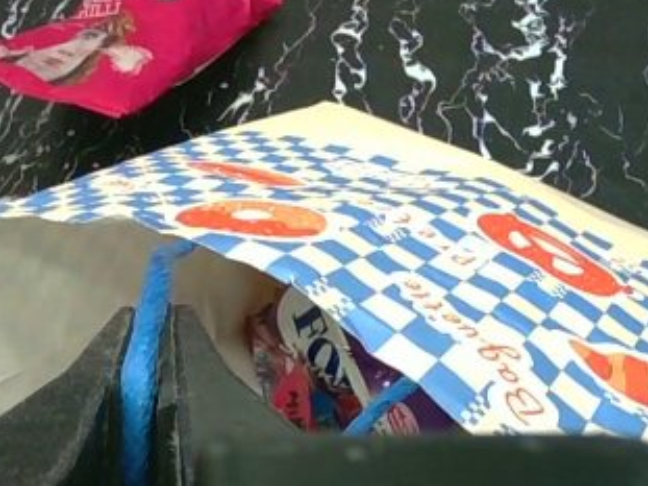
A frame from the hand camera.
- deeper object, point (17, 128) vs point (140, 76): Point (17, 128)
- point (561, 124) to point (196, 90) dist: 28.4 cm
- deeper object, point (561, 124) vs point (136, 326): Point (561, 124)
- distance camera to point (169, 109): 67.0 cm
- point (246, 36) range from camera: 70.6 cm
- Euclidean point (246, 36)–point (169, 109): 9.8 cm
- d(point (140, 76), point (17, 128)): 18.8 cm
- point (196, 90) z distance from camera: 67.8 cm
